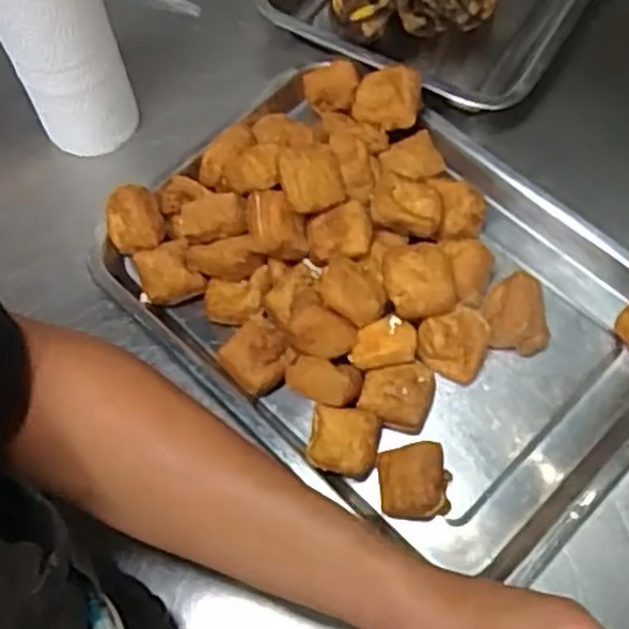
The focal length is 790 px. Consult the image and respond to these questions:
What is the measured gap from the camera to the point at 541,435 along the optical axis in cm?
58.3

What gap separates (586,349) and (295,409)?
8.95 inches

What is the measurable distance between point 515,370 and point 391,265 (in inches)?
4.91

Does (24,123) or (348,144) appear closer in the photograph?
(348,144)

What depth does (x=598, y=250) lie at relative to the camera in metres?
0.642

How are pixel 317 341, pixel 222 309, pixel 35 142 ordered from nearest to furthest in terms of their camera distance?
pixel 317 341 < pixel 222 309 < pixel 35 142

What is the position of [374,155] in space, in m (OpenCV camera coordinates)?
(0.049, -0.131, 0.661)

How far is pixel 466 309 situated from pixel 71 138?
1.238 ft

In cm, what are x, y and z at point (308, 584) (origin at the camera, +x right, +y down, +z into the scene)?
(-0.3, 13.4, 39.1)

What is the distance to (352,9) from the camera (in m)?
0.709

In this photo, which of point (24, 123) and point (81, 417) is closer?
point (81, 417)

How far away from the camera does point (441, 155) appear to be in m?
0.695

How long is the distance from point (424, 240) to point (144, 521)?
313 mm

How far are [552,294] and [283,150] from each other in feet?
0.785

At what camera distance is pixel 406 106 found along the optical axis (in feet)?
2.125

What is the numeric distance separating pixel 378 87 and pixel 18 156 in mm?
345

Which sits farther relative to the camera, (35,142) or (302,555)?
(35,142)

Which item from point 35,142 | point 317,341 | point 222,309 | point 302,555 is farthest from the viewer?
point 35,142

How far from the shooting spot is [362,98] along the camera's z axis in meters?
0.674

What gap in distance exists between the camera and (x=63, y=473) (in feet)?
1.345

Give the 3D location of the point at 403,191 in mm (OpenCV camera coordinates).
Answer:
(70, -97, 636)

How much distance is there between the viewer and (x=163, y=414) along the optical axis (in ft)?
1.347

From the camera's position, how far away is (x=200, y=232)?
604mm
